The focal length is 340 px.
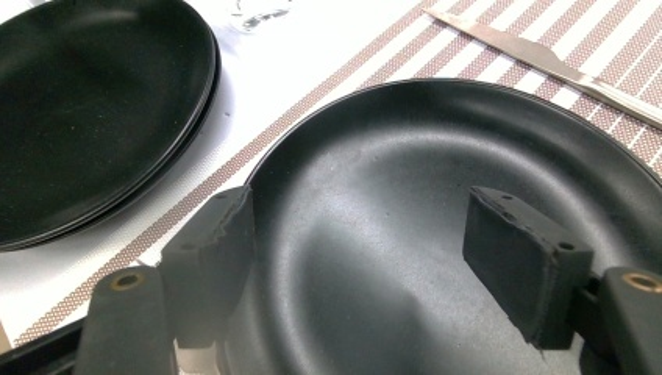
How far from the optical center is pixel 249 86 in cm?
24.6

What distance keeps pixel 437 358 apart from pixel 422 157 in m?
0.10

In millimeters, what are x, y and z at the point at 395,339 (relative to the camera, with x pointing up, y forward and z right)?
(-70, 154, 30)

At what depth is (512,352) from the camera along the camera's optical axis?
14.6 cm

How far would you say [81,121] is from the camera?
0.23 meters

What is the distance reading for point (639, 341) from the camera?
50 millimetres

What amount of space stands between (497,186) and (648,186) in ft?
0.21

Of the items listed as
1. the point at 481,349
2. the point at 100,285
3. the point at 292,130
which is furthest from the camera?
the point at 292,130

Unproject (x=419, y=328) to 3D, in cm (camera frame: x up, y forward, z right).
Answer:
(-6.6, 15.5, 4.1)

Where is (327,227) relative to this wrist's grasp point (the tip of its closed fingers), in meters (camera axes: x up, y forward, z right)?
(-0.015, 0.069, -0.011)

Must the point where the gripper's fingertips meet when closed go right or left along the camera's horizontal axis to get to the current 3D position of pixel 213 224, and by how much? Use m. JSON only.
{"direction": "left", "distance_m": 0.035}

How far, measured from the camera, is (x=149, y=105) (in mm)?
224

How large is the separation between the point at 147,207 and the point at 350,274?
0.13m

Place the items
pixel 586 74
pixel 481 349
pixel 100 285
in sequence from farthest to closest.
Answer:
pixel 586 74 → pixel 481 349 → pixel 100 285

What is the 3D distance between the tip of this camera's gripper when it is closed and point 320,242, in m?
0.07

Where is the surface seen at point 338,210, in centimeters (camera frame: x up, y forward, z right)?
(-1.3, 18.6, 0.4)

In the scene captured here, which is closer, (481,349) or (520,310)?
(520,310)

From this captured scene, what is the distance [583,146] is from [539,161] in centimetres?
2.1

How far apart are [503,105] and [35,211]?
27.0 cm

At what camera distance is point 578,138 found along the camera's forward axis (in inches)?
6.80

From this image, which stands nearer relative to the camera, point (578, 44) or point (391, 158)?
point (391, 158)

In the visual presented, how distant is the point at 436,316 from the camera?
0.515ft

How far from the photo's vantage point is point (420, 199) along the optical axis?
0.18 meters

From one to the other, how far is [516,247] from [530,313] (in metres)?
0.01

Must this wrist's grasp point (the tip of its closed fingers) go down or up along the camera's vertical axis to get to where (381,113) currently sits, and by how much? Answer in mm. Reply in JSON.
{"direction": "up", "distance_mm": 49}

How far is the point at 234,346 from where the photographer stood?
0.479ft

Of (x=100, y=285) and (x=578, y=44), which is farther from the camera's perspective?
(x=578, y=44)
